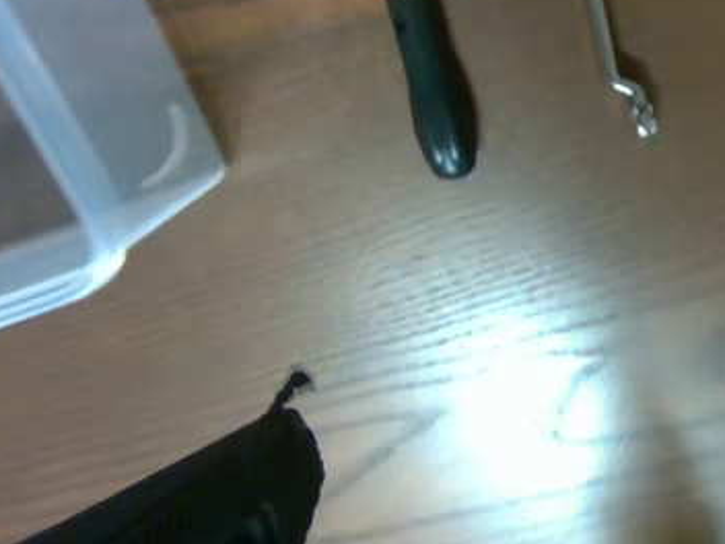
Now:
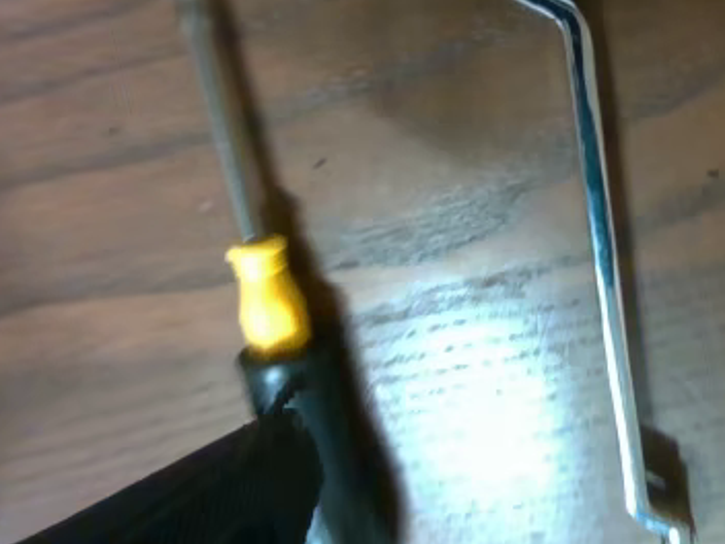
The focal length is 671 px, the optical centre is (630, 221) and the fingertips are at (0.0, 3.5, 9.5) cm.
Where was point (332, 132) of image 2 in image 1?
out of view
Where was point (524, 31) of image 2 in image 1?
out of view
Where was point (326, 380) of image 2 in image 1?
[432, 10]
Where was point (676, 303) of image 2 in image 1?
out of view
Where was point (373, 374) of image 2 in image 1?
[456, 19]
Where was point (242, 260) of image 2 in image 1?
out of view
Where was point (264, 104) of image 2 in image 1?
out of view
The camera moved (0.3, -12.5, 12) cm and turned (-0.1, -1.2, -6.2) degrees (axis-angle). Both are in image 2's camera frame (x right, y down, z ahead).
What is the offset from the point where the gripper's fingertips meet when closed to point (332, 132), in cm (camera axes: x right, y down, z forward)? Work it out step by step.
In image 1: out of view, so can't triangulate
Estimated depth ≈ 13.8 cm
Right of the camera = (x - centre x) * depth / focal length = (332 - 630) * 13.8 / 671 = -6.1 cm
Down from the camera = (y - centre y) * depth / focal length = (132 - 221) * 13.8 / 671 = -1.8 cm
From the fingertips = (right, down, depth) - fingertips = (-6.1, -1.8, 13.8) - (0.0, 3.5, 9.5) = (-6.1, -5.3, 4.3) cm
Between the fingers? no
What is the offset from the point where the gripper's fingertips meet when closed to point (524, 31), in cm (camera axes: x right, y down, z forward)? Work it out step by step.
In image 1: out of view, so can't triangulate
Estimated depth ≈ 13.4 cm
Right of the camera = (x - centre x) * depth / focal length = (524 - 630) * 13.4 / 671 = -2.1 cm
Down from the camera = (y - centre y) * depth / focal length = (31 - 221) * 13.4 / 671 = -3.8 cm
From the fingertips = (right, down, depth) - fingertips = (-2.1, -3.8, 13.4) - (0.0, 3.5, 9.5) = (-2.1, -7.3, 3.9) cm
Between the fingers? no
